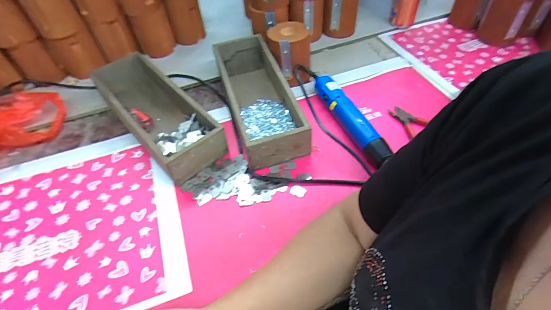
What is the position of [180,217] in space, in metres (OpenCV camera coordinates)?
(-0.136, 0.090, 0.457)

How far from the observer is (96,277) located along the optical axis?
0.402 metres

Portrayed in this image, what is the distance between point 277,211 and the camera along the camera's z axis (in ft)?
1.492

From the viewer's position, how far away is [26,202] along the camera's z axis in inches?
19.17

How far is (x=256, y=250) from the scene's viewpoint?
0.415m

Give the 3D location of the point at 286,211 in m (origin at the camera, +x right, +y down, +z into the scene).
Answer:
(0.017, 0.081, 0.457)

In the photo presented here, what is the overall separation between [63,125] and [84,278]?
12.74 inches

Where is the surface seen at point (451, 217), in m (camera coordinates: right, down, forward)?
(0.109, 0.039, 0.195)

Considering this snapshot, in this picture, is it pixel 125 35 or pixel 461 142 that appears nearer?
pixel 461 142

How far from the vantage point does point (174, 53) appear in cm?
72.6

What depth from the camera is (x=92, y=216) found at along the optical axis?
0.465m

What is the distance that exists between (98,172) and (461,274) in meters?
0.522

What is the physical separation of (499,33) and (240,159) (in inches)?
24.66

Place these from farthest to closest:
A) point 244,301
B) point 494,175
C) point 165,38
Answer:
point 165,38 → point 244,301 → point 494,175

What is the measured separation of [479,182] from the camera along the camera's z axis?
189 millimetres

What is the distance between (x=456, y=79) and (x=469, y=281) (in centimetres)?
56.1

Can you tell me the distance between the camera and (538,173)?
16.3cm

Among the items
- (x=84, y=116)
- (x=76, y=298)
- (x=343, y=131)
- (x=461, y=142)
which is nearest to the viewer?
(x=461, y=142)

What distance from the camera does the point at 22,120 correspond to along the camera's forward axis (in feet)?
1.860

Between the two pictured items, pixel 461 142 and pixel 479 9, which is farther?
pixel 479 9

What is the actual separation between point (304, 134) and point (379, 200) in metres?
0.181

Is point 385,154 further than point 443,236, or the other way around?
point 385,154

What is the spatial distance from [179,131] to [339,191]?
267 mm
